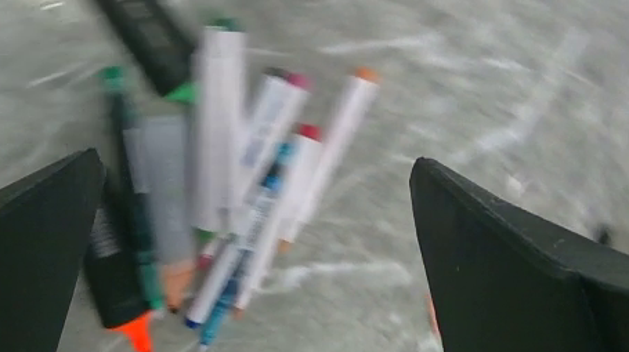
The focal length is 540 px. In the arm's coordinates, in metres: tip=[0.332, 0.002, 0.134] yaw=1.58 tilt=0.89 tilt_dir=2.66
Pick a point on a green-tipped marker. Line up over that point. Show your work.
Green-tipped marker: pixel (132, 167)
Spot straight below the gripper: (137, 111)
Gap right in the picture ≈ -0.005 m
Gap up in the picture ≈ -0.025 m
Picture right, in the arm's axes = (cos(yaw), sin(yaw)) = (cos(1.58), sin(1.58)) = (-0.009, 1.000)
Picture up, in the arm's axes = (-sin(yaw), cos(yaw)) = (-1.000, -0.009)
Move = gap right × picture right + gap up × picture up = -0.005 × (-0.009, 1.000) + (-0.025) × (-1.000, -0.009) = (0.025, -0.005) m
New position = tip + move = (0.332, 0.002) + (0.025, -0.005) = (0.357, -0.003) m
Length of the move = √(0.025² + (-0.005)²) = 0.025 m
Lined up already (within 0.02 m)? 0.025 ≥ 0.02, so no
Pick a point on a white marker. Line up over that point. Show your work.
White marker: pixel (358, 93)
Spot straight below the gripper: (137, 111)
Gap right in the picture ≈ 0.122 m
Gap up in the picture ≈ 0.004 m
Picture right, in the arm's axes = (cos(yaw), sin(yaw)) = (cos(1.58), sin(1.58)) = (-0.009, 1.000)
Picture up, in the arm's axes = (-sin(yaw), cos(yaw)) = (-1.000, -0.009)
Move = gap right × picture right + gap up × picture up = 0.122 × (-0.009, 1.000) + 0.004 × (-1.000, -0.009) = (-0.005, 0.122) m
New position = tip + move = (0.332, 0.002) + (-0.005, 0.122) = (0.327, 0.124) m
Length of the move = √((-0.005)² + 0.122²) = 0.122 m
Lined up already (within 0.02 m)? 0.122 ≥ 0.02, so no
